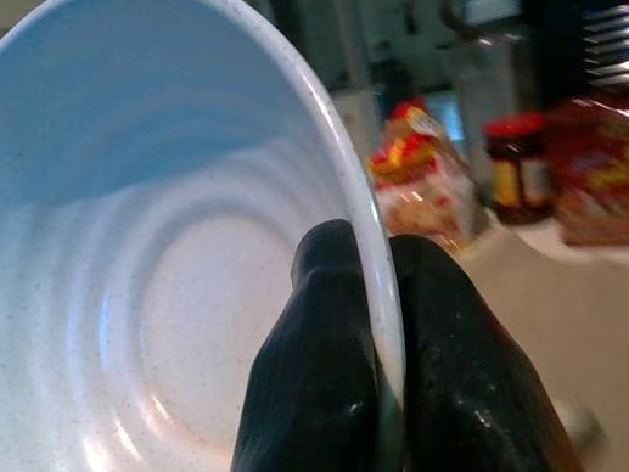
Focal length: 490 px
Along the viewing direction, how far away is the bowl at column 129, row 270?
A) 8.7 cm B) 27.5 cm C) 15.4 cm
C)
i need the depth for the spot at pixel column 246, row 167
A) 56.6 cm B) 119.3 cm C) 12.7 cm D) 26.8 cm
C)
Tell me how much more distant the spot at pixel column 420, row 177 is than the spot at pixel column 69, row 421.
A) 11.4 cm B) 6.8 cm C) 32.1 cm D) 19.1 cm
C)
